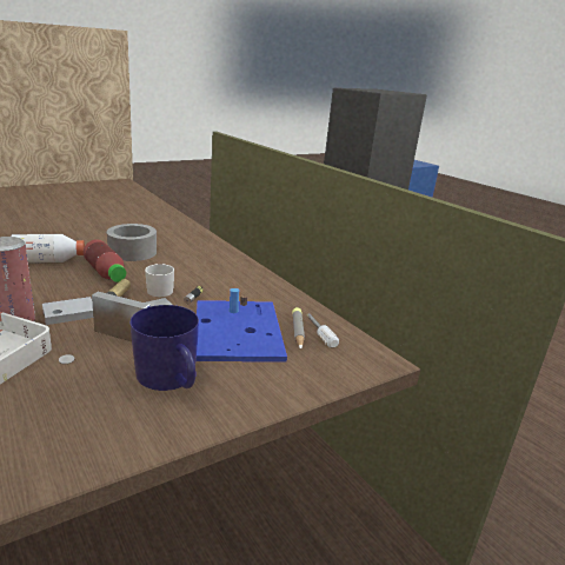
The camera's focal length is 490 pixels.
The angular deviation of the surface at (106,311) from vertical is 0 degrees.
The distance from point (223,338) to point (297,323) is 12.6 centimetres.
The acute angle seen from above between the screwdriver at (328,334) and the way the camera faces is 24 degrees.
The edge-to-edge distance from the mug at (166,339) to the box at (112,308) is 3.3 centimetres.
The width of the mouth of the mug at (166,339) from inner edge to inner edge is 8.5 centimetres.
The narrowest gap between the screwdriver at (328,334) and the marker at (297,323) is 0.8 centimetres.
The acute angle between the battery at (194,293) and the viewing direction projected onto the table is 15 degrees.
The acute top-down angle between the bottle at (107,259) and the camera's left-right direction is 53 degrees.
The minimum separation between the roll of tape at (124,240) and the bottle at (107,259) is 1.6 centimetres.
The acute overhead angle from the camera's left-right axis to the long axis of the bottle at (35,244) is 15 degrees.
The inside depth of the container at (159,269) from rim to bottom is 4.0 centimetres.
